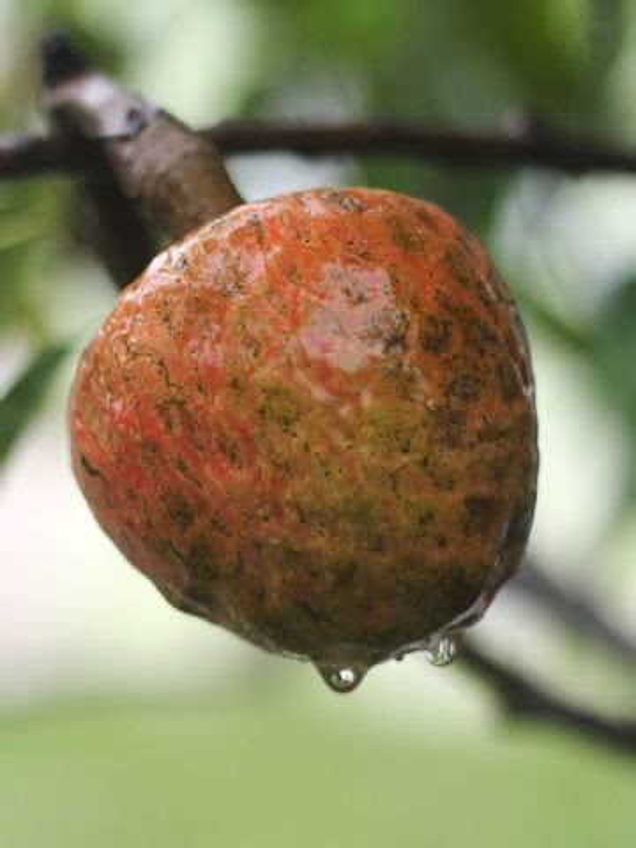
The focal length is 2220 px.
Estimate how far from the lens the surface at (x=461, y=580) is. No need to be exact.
35 cm.
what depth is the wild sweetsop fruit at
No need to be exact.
34 cm.
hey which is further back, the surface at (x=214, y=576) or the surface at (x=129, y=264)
The surface at (x=129, y=264).
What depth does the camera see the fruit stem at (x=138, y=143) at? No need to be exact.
41 cm.
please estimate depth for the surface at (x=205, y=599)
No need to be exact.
36 cm.
